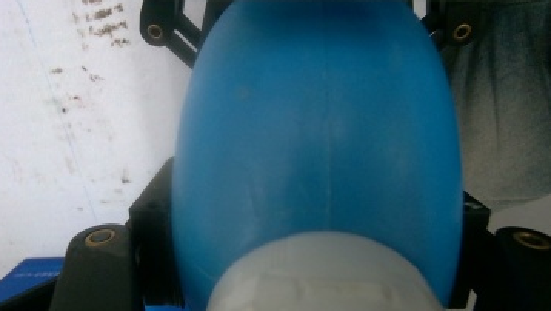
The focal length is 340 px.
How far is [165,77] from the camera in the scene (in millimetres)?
259

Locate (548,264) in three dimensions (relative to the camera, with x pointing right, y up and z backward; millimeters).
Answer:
(53, -21, -67)

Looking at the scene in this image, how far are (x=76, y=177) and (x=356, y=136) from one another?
0.986 feet

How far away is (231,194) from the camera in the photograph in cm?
6.7

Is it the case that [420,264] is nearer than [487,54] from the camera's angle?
Yes

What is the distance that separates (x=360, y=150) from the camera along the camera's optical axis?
0.212 ft

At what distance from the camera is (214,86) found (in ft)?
0.225

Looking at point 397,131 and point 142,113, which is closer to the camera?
point 397,131

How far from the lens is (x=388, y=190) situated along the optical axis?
66 millimetres

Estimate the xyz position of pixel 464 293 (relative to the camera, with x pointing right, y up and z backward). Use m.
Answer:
(0.044, -0.032, -0.079)

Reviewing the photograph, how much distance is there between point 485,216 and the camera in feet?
0.255

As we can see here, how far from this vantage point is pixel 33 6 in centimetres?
24.1

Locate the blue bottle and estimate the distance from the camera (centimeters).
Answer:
(319, 170), 6.5 centimeters

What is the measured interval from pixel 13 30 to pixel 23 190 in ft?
0.464

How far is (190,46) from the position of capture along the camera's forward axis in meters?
0.116

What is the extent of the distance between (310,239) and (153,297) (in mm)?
46

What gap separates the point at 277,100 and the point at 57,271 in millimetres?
332

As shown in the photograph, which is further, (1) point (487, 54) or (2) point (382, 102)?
(1) point (487, 54)
